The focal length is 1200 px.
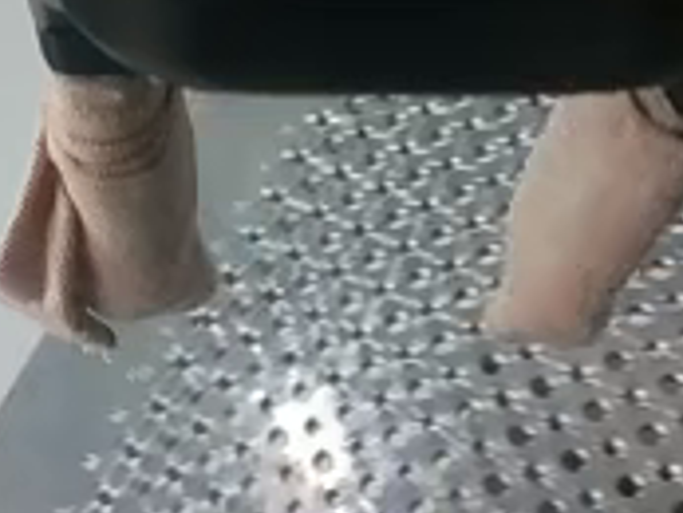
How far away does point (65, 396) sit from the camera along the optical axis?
1.571 ft

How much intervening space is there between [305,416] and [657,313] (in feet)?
0.442

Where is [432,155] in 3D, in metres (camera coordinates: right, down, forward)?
(0.037, -0.041, 0.488)

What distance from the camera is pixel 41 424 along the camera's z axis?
18.75 inches

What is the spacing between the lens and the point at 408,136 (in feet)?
1.621

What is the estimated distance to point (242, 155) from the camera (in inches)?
19.93

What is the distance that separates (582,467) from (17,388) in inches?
8.79

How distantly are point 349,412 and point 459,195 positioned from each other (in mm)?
98

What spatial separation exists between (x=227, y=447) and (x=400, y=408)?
6.8 centimetres

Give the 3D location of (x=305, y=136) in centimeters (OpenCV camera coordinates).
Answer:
(-1.5, -5.1, 50.4)

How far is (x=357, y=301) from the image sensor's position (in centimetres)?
47.0

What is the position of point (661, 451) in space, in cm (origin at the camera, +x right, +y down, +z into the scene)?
(11.0, 6.7, 42.5)

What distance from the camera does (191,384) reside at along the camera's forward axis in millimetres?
470

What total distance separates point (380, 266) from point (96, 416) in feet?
0.416

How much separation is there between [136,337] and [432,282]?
12.1cm

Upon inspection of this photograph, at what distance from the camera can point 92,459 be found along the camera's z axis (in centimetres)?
46.6

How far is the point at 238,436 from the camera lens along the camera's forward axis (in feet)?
1.501

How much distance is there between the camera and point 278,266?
0.482 metres
